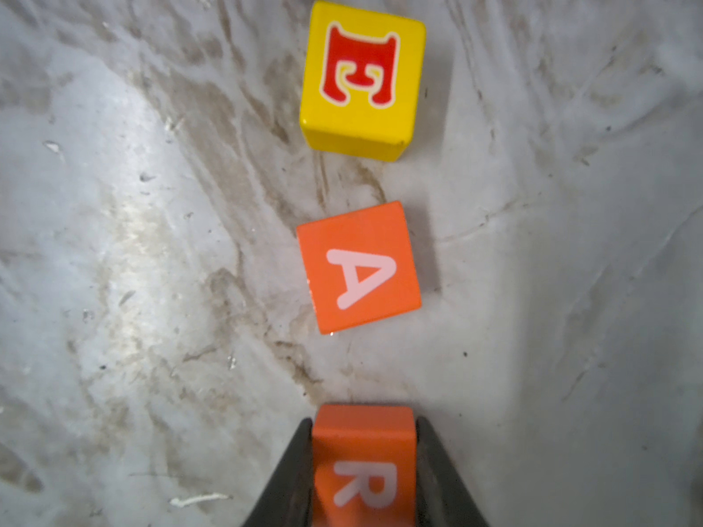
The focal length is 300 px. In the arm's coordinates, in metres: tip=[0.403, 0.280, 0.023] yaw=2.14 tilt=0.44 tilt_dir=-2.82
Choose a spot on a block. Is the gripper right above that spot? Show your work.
Block: pixel (366, 47)
Going straight down, the gripper lands at: (366, 433)
Gap right in the image ≈ -0.003 m
Gap up in the image ≈ 0.101 m
Image right, in the arm's axes = (cos(yaw), sin(yaw)) = (cos(2.14), sin(2.14)) = (-0.539, 0.842)
Image up, in the arm's axes = (-sin(yaw), cos(yaw)) = (-0.842, -0.539)
Move = gap right × image right + gap up × image up = -0.003 × (-0.539, 0.842) + 0.101 × (-0.842, -0.539) = (-0.083, -0.057) m
New position = tip + move = (0.403, 0.280) + (-0.083, -0.057) = (0.320, 0.223) m
Distance to move = √((-0.083)² + (-0.057)²) = 0.101 m
Lined up (within 0.02 m)? 0.101 ≥ 0.02, so no
